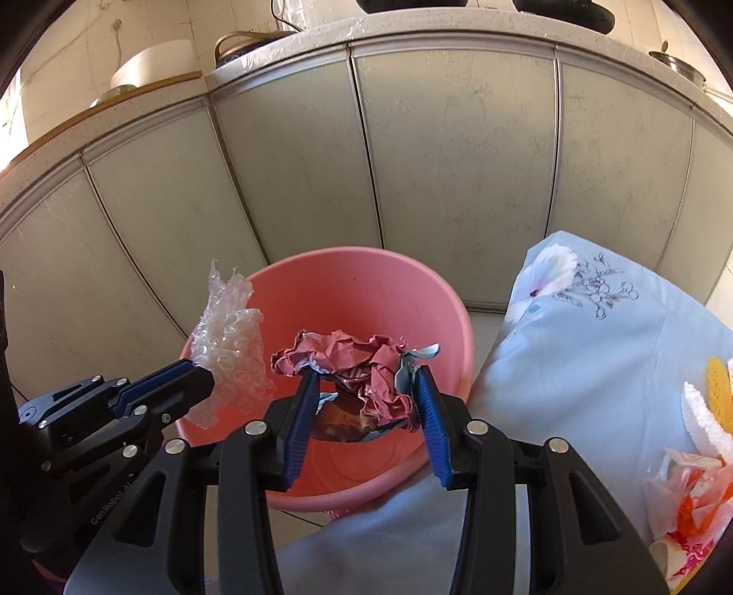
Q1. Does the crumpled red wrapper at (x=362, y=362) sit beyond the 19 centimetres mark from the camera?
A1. no

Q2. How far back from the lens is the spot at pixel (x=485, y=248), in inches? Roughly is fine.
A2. 24 inches

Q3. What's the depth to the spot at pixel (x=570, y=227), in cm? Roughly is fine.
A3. 50 centimetres

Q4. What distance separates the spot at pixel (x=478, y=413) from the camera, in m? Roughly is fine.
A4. 0.13 metres

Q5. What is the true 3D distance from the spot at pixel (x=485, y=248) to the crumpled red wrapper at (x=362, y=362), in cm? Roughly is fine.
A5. 60 centimetres

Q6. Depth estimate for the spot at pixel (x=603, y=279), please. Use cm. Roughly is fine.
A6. 17 centimetres

